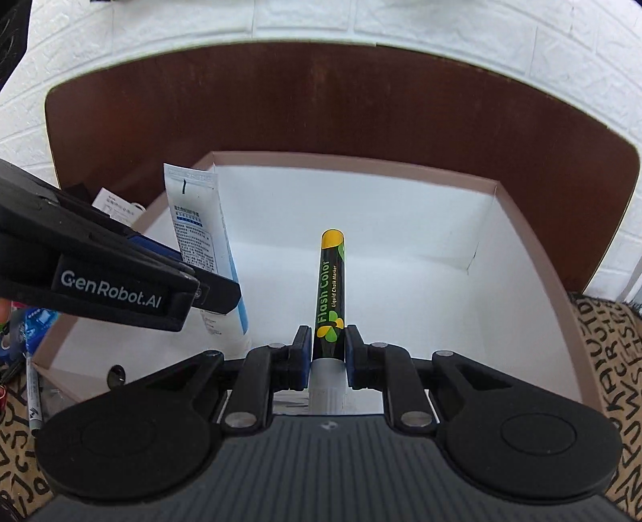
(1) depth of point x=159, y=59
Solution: roughly 235mm
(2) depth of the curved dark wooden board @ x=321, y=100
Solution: roughly 255mm
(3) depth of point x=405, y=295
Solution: roughly 306mm
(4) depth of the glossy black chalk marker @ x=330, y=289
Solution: roughly 154mm
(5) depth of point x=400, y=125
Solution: roughly 258mm
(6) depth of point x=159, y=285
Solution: roughly 77mm
